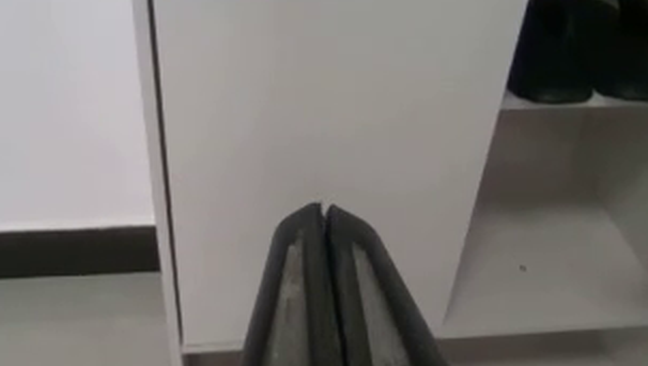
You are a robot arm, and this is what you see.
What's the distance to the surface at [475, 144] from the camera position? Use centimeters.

46.2 centimeters

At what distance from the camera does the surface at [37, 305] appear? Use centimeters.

69.0 centimeters

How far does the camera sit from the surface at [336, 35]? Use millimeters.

404 millimeters

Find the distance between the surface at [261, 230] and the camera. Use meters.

0.470 meters

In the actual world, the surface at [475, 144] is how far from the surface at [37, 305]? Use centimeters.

47.7 centimeters

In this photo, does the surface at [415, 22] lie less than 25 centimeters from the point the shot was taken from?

no

